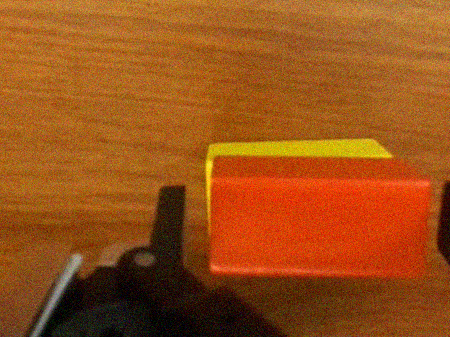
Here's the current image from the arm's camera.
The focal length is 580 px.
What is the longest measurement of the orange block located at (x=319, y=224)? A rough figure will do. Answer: Roughly 2 in.
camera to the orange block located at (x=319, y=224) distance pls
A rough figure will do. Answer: Roughly 6 in.
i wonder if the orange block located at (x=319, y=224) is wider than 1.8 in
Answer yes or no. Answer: No.
